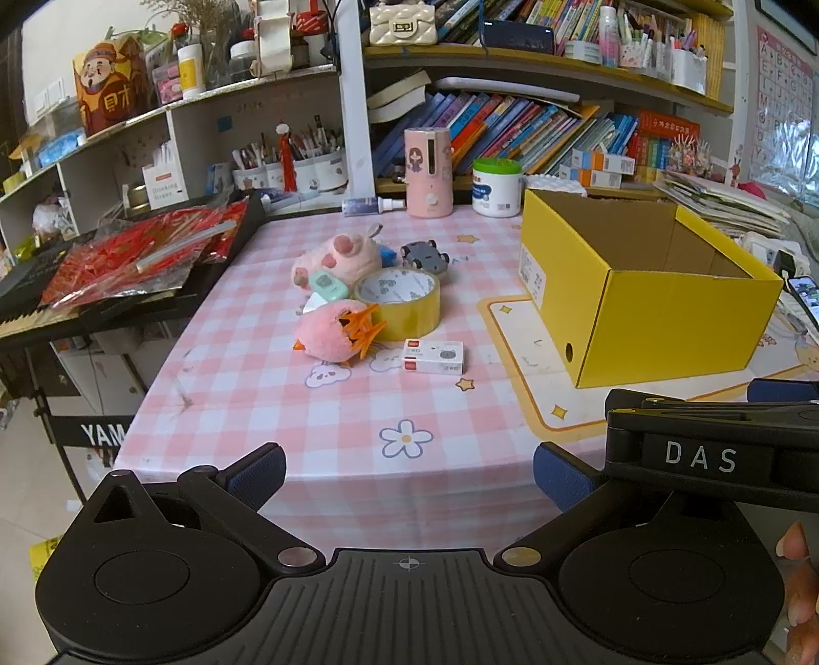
A gripper closing on the small white rectangular carton needs an opening of about 32 mm.
In camera coordinates, the small white rectangular carton has a depth of 343 mm.
Judging from the image, the small white rectangular carton is about 58 mm long.
